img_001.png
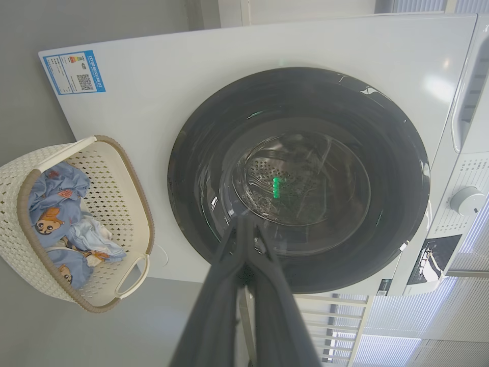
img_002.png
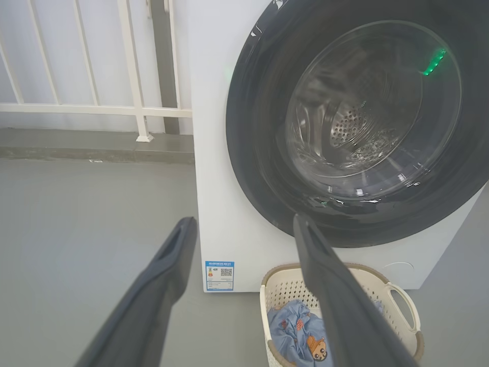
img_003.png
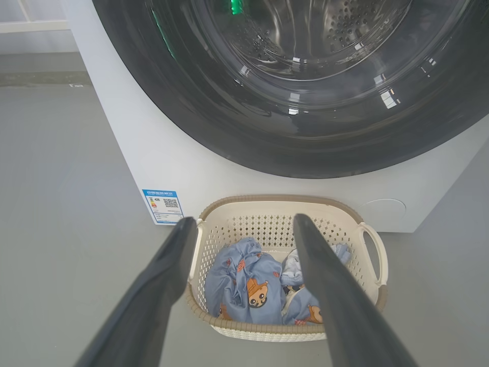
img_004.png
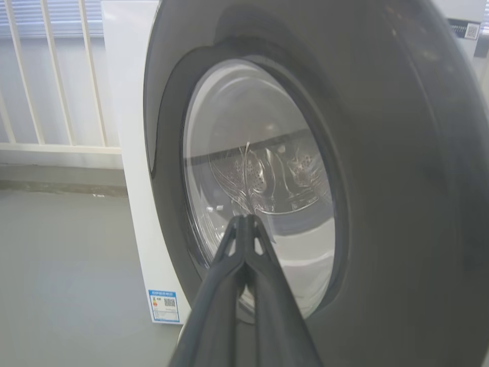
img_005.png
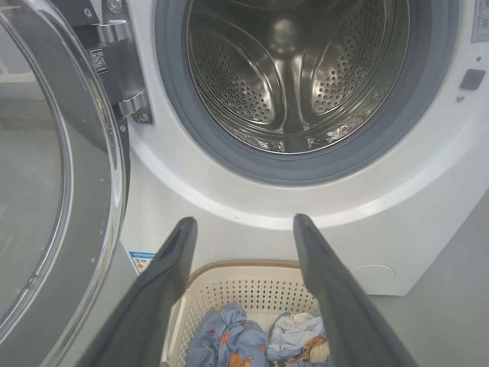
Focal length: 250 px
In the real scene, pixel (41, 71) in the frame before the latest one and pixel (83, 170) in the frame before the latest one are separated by 19.3 inches, point to point.
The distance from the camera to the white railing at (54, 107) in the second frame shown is 40.5 inches.
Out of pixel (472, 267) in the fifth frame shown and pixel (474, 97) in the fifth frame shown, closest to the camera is pixel (474, 97) in the fifth frame shown.
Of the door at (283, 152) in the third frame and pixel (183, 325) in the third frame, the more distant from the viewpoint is pixel (183, 325) in the third frame.
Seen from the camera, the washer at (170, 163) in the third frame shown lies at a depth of 17.1 inches.
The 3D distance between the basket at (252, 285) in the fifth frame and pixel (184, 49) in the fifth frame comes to 16.2 inches.
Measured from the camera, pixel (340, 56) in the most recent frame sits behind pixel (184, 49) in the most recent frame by 9.5 inches.
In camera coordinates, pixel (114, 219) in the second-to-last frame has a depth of 42.6 inches.
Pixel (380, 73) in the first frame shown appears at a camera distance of 13.8 inches.
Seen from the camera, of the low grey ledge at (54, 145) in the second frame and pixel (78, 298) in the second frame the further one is the low grey ledge at (54, 145) in the second frame.
